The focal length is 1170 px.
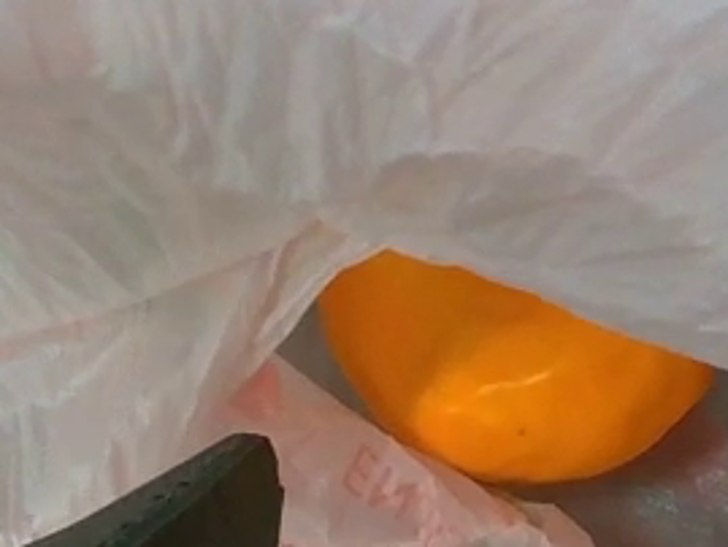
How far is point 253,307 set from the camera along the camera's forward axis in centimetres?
15.9

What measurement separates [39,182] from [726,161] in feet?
0.28

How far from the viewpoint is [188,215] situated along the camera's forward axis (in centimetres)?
15.0

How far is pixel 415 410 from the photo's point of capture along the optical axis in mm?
191

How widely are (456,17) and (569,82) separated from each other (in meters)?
0.01

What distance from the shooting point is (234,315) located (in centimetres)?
15.9

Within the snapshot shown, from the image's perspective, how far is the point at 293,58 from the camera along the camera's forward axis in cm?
13.6

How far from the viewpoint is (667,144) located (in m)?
0.12

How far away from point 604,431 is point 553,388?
14mm

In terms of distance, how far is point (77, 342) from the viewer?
0.543ft

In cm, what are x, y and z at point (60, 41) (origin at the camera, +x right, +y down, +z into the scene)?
(-3.3, -2.6, 14.4)

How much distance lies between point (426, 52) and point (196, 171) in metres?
0.03

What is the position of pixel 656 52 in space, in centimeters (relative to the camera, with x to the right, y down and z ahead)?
(3.2, -2.4, 12.4)

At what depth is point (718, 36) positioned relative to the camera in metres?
0.12

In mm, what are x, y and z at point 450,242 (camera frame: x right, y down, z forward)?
(11, -4, 139)

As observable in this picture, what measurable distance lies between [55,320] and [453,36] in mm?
67

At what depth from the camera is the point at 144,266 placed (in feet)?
0.51
